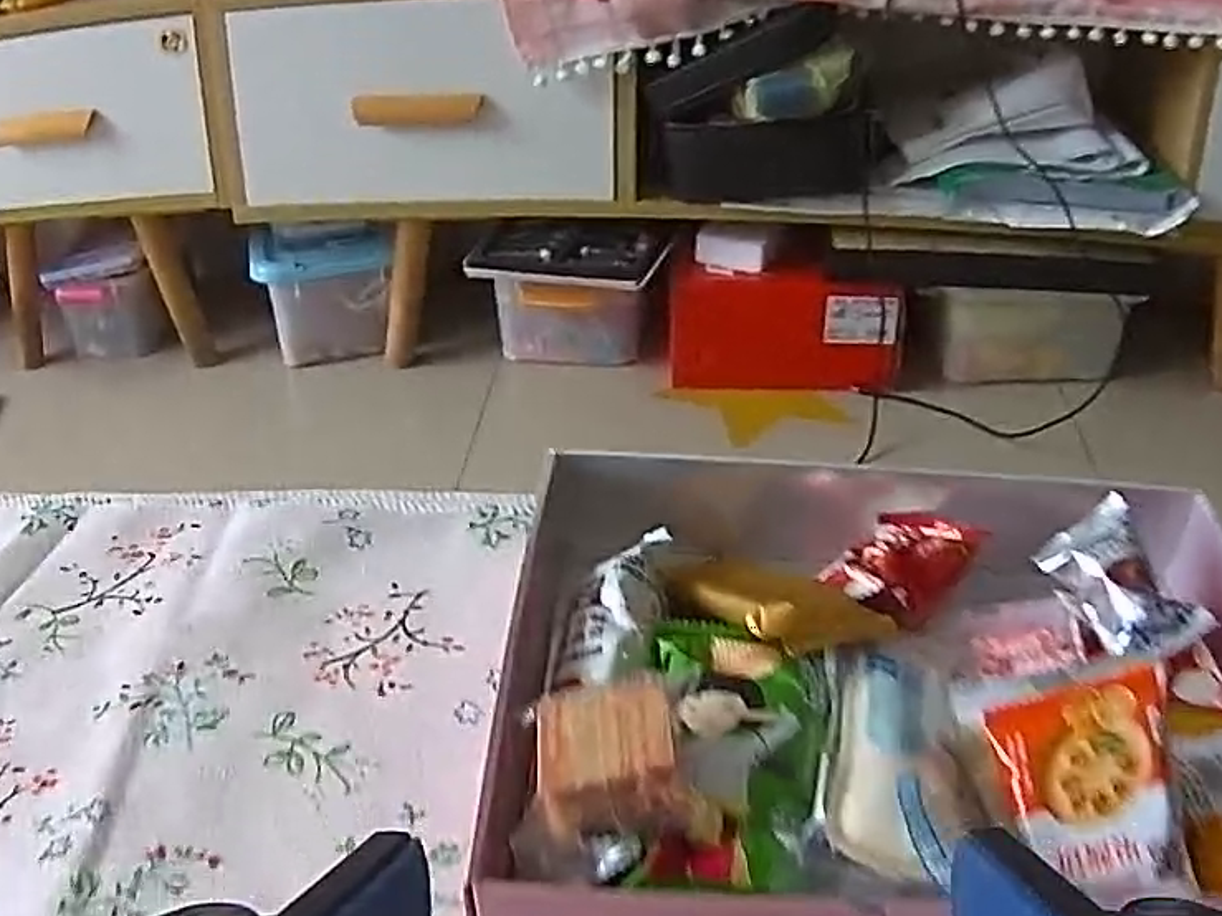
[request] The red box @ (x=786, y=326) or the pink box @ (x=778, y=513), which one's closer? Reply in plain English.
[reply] Checking the pink box @ (x=778, y=513) against the red box @ (x=786, y=326), the one with less depth is the pink box.
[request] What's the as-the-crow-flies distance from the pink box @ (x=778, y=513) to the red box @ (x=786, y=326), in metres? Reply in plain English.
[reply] The 3D distance between the pink box @ (x=778, y=513) and the red box @ (x=786, y=326) comes to 0.759 meters.
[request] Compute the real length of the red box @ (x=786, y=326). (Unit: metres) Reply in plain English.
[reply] The true length of the red box @ (x=786, y=326), not its pixel size, is 0.230 meters.
